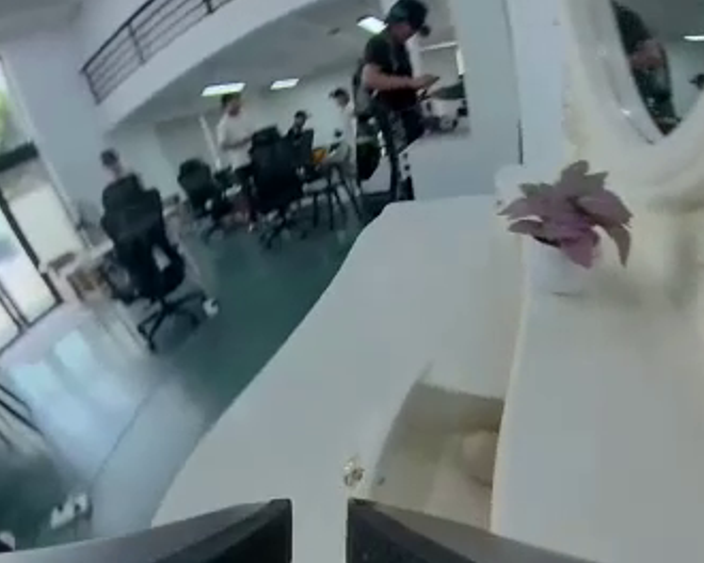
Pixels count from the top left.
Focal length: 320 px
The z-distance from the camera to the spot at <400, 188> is 2.31 metres.
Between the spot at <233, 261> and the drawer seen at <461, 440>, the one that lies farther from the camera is the spot at <233, 261>.
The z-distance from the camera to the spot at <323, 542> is 0.19 metres.
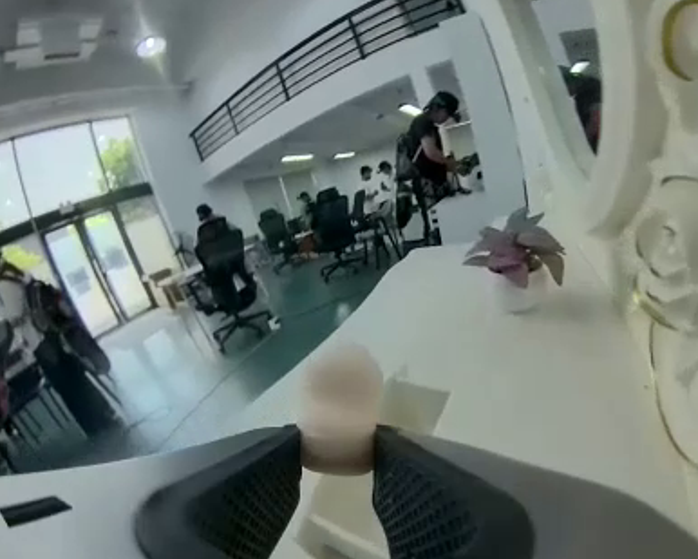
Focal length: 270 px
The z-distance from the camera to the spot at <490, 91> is 1.37 metres.
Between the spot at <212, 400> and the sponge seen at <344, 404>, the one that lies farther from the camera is the spot at <212, 400>.
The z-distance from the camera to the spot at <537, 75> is 0.36 metres.
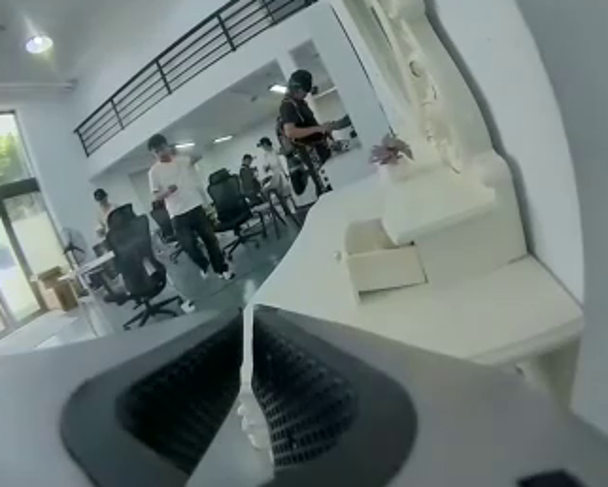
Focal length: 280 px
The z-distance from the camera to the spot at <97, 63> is 4.13 metres.
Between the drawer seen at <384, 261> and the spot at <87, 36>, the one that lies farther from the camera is the spot at <87, 36>.
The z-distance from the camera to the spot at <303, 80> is 2.30 metres.
